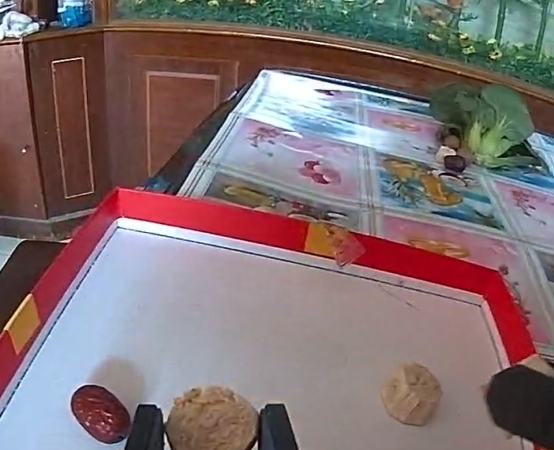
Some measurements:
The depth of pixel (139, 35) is 1304 millimetres.
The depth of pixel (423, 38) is 1316 millimetres.
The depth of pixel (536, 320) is 304 millimetres.
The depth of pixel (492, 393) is 130 millimetres.
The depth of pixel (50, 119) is 1335 millimetres.
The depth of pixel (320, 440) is 190 millimetres.
